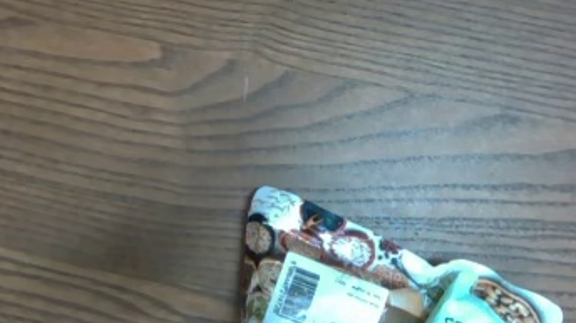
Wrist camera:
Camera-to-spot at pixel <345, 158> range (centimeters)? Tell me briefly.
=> Depth: 28.0 cm.
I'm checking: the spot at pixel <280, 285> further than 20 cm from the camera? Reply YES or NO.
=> YES
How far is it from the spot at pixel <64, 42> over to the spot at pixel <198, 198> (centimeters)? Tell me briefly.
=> About 10.9 cm apart.
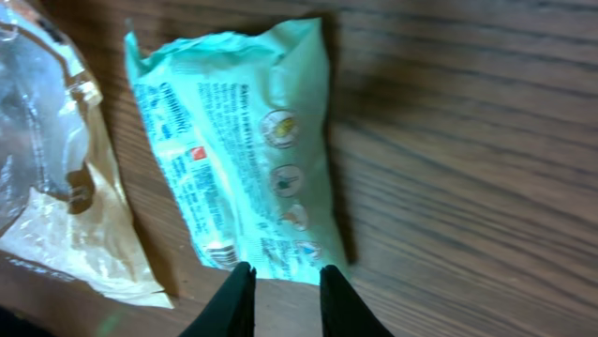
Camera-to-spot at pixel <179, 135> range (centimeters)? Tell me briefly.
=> Depth: 11.1 cm.
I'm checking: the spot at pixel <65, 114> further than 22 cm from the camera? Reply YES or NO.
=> NO
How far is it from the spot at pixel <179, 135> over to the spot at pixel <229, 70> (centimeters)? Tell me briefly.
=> About 3.6 cm apart.
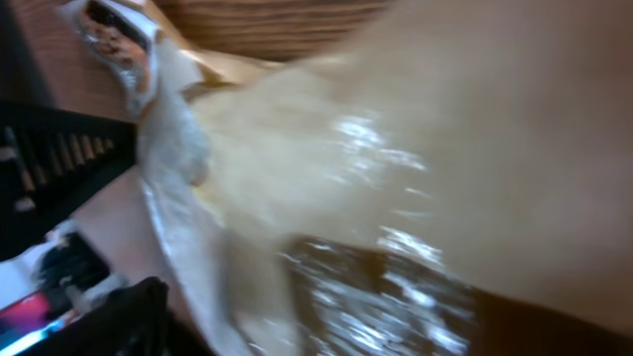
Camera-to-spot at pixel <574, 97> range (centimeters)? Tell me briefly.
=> Depth: 6.0 cm.
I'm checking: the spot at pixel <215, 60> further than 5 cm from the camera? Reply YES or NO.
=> YES
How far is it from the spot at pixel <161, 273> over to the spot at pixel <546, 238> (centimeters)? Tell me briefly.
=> About 33.6 cm apart.
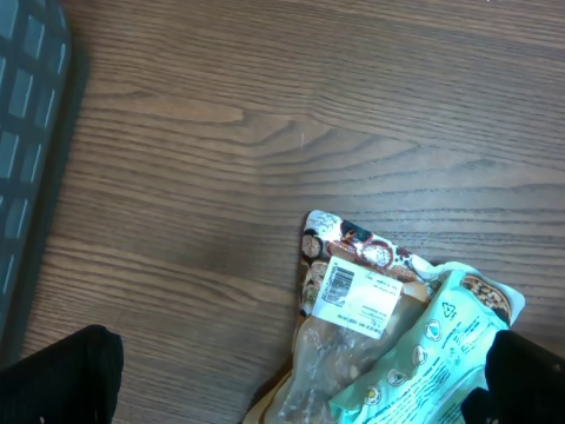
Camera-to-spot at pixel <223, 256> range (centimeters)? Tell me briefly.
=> Depth: 28.1 cm.
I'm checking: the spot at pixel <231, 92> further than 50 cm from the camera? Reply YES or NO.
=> NO
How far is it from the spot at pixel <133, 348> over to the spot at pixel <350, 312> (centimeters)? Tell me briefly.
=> About 16.2 cm apart.
